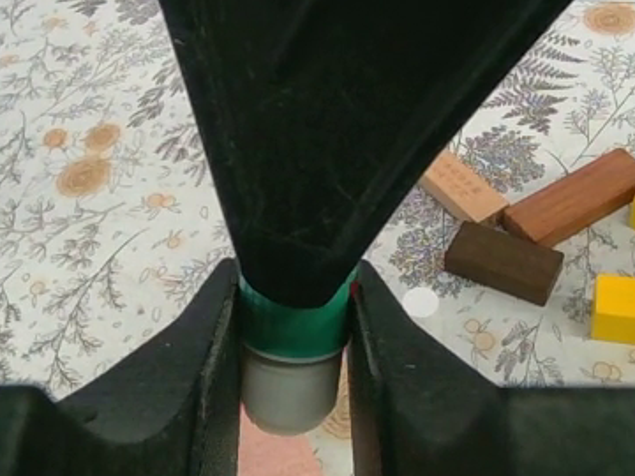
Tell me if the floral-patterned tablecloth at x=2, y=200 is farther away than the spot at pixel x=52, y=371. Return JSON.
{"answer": true}
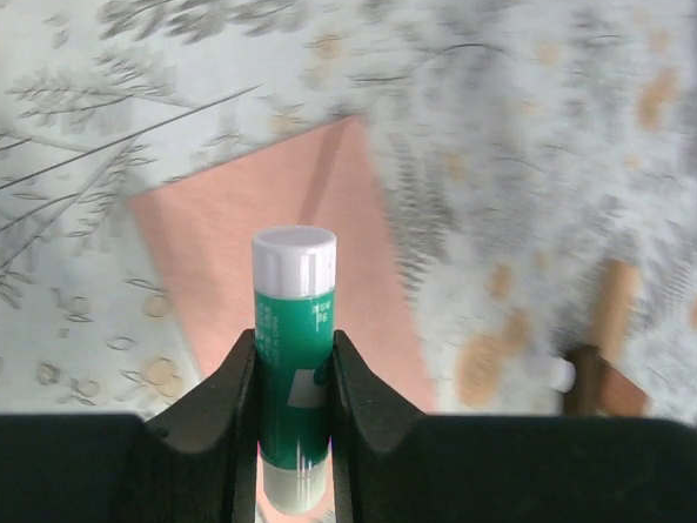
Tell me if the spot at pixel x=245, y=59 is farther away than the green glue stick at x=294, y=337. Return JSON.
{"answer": true}
